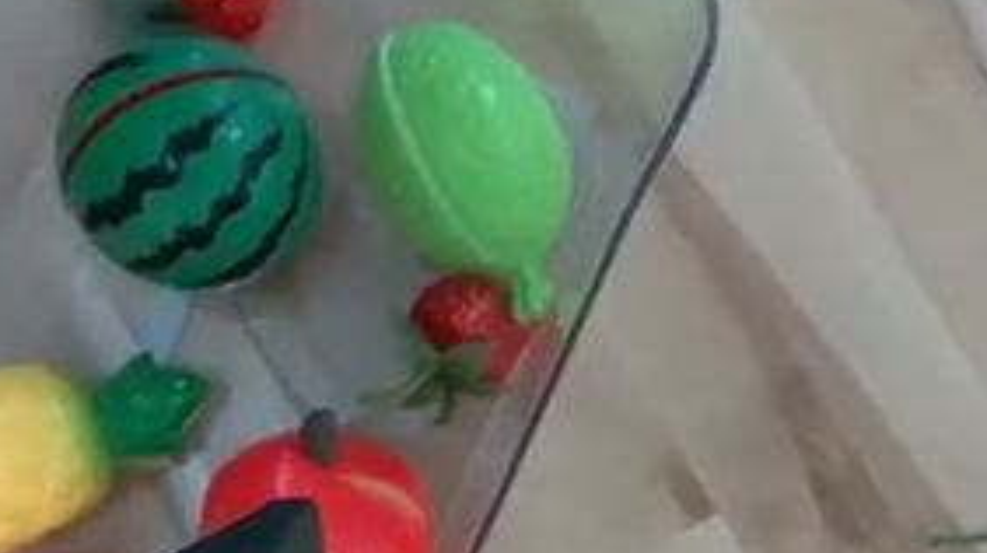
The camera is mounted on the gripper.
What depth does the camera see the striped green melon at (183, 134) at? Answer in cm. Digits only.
26.3
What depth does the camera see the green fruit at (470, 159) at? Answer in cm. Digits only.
28.5
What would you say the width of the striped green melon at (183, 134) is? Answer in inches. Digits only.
2.3
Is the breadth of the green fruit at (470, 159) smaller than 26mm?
no
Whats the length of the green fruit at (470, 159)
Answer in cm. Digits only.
7.9
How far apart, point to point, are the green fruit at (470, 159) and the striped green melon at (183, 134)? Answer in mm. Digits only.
67
